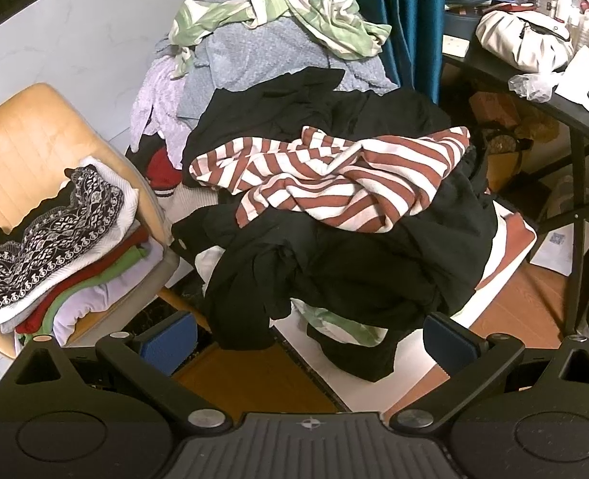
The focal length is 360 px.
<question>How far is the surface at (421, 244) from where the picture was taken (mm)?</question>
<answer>392 mm</answer>
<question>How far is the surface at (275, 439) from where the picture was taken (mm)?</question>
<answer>55 mm</answer>
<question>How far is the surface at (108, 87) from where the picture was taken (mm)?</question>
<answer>1593 mm</answer>
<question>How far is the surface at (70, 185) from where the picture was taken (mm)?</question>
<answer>749 mm</answer>
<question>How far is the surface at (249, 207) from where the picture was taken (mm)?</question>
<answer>528 mm</answer>
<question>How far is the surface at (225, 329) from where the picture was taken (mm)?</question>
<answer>594 mm</answer>
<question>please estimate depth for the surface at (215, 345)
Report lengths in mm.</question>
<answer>1068 mm</answer>
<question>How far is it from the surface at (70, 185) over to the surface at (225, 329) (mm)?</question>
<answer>539 mm</answer>
